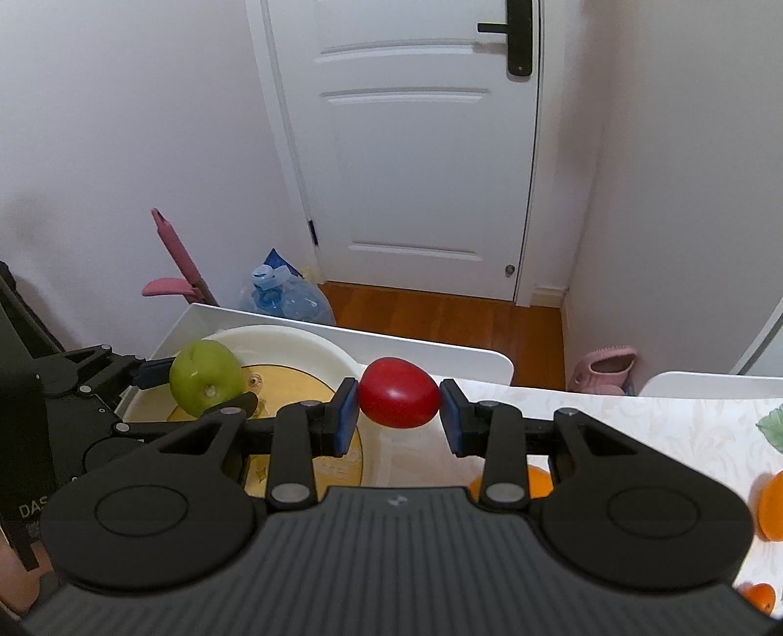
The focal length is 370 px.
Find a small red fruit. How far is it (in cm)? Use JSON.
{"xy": [398, 396], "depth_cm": 12.6}
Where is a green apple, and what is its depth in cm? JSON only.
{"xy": [205, 376], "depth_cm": 20.3}
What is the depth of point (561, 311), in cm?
128.3
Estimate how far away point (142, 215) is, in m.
0.656
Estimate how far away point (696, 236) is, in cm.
38.4
